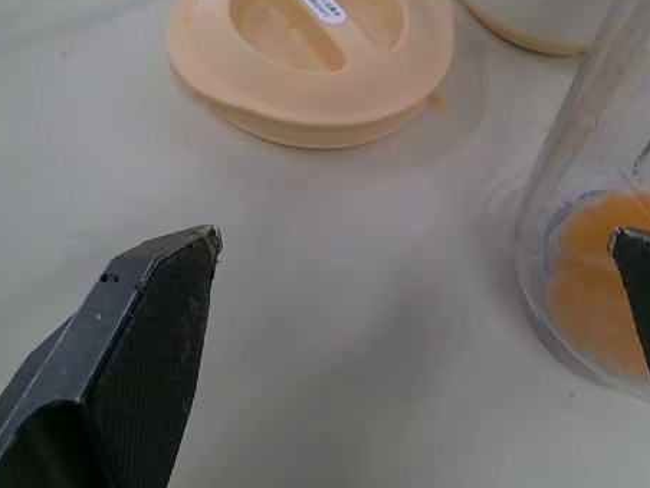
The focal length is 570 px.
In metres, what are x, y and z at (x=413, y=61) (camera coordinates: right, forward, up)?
(0.040, 0.254, 0.083)

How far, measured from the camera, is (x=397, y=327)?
207mm

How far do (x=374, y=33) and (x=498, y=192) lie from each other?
9.4 centimetres

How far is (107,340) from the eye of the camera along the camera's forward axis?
6.3 cm

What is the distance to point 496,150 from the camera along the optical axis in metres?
0.259

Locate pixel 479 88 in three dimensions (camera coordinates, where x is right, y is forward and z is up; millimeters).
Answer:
(77, 278, 77)

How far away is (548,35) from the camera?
284 mm

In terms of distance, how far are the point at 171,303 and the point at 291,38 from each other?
20.2 cm

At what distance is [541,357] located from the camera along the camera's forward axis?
0.211 m

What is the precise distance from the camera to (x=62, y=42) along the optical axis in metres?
0.253

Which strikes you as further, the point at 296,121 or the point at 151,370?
the point at 296,121

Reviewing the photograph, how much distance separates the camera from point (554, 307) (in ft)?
0.643

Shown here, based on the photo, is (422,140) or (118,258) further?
(422,140)

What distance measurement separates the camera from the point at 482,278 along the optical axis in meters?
0.224

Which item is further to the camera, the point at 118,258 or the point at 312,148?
the point at 312,148

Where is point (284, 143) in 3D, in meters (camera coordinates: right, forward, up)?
(-0.017, 0.241, 0.043)

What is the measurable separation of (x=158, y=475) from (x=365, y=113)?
189 millimetres

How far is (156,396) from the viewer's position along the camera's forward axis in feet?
0.238

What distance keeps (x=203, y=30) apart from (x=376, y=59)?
0.076 meters

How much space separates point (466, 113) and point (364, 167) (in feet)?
0.208

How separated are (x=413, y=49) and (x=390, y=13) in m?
0.026
